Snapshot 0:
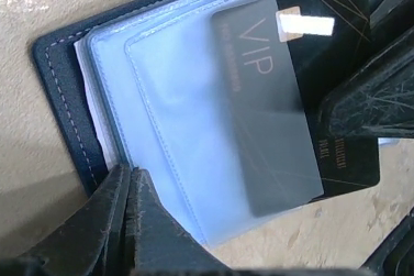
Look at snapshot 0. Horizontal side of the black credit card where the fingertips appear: left
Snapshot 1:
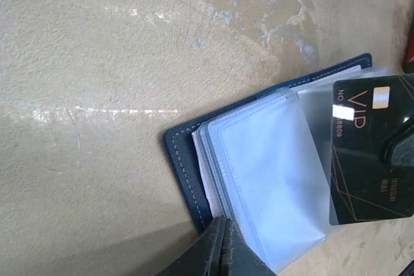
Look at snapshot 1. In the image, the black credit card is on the right.
